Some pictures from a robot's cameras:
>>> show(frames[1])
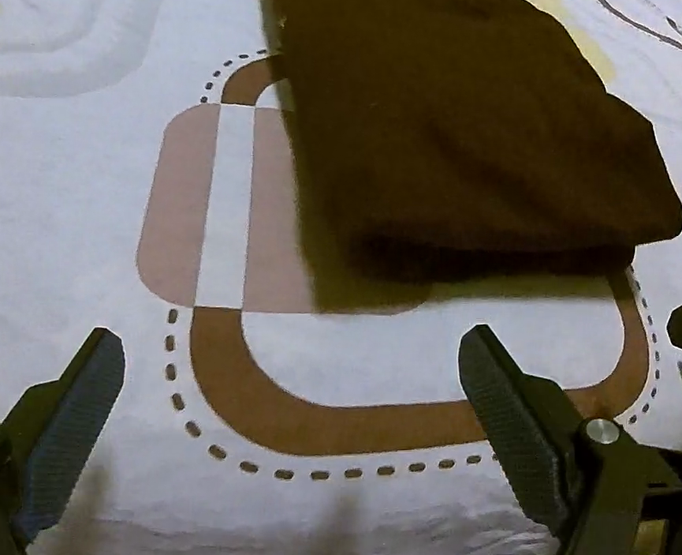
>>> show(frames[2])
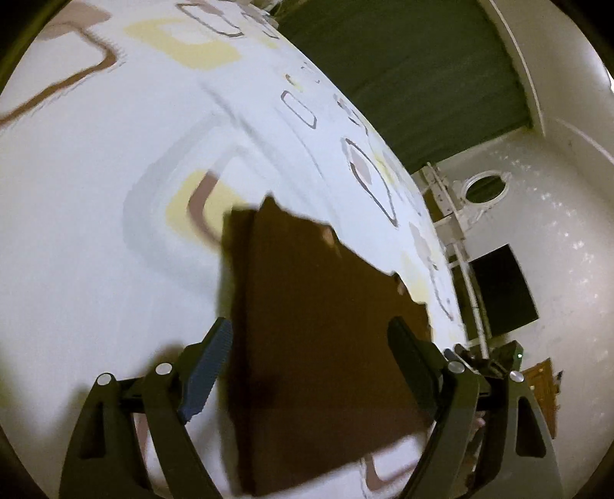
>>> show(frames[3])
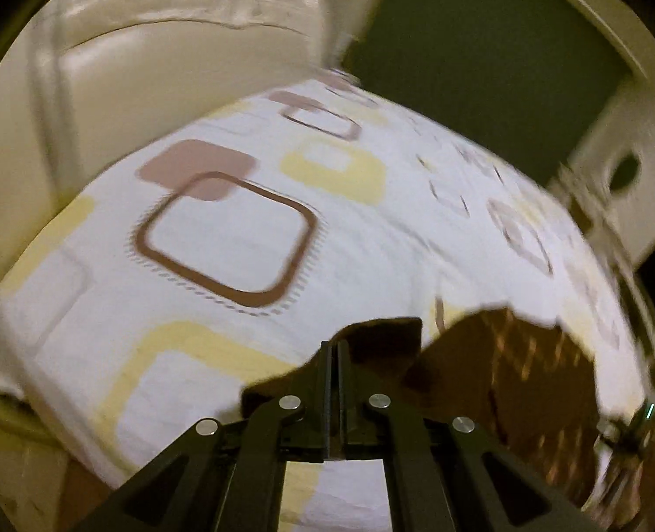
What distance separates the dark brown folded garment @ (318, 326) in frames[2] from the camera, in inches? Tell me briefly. About 8.1 inches.
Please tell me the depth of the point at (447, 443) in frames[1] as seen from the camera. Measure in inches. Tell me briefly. It's about 7.3 inches away.
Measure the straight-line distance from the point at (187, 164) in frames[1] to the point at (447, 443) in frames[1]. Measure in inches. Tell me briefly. It's about 6.7 inches.
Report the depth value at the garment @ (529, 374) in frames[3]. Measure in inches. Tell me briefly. That's 12.1 inches.
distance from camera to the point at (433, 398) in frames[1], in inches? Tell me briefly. I'd estimate 7.7 inches.
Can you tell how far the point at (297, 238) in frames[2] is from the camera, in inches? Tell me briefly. Maybe 9.3 inches.
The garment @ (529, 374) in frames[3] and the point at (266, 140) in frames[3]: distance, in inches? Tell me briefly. Around 26.4 inches.
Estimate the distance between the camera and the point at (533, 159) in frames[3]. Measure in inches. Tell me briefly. I'd estimate 86.3 inches.
